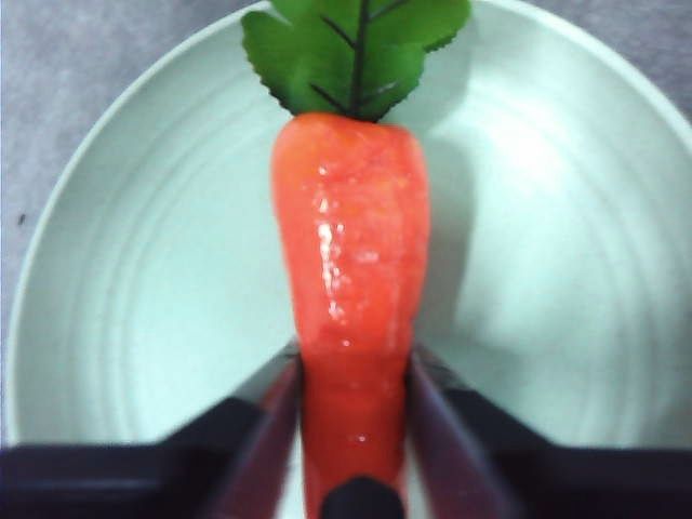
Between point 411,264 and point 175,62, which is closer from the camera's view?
point 411,264

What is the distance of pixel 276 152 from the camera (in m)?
0.122

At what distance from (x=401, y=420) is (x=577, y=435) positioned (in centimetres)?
4.6

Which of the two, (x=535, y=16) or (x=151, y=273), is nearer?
(x=535, y=16)

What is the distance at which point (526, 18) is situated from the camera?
125 millimetres

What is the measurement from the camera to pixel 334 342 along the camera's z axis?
11.2 centimetres

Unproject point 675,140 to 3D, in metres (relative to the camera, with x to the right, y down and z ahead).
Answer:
(0.073, -0.027, 0.112)

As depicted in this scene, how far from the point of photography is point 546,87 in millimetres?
131

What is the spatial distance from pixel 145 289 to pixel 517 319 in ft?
0.421

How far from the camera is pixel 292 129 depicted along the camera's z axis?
11.9 cm

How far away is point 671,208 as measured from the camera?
0.115m

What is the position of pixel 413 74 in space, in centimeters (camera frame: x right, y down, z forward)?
(1.4, -4.5, 12.0)

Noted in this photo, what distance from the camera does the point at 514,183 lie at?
14.2cm

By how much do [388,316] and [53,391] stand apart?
120mm

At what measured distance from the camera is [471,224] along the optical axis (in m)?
0.145

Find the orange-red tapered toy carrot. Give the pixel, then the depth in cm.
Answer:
(353, 248), 11.1 cm

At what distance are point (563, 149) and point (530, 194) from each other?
1.5 centimetres
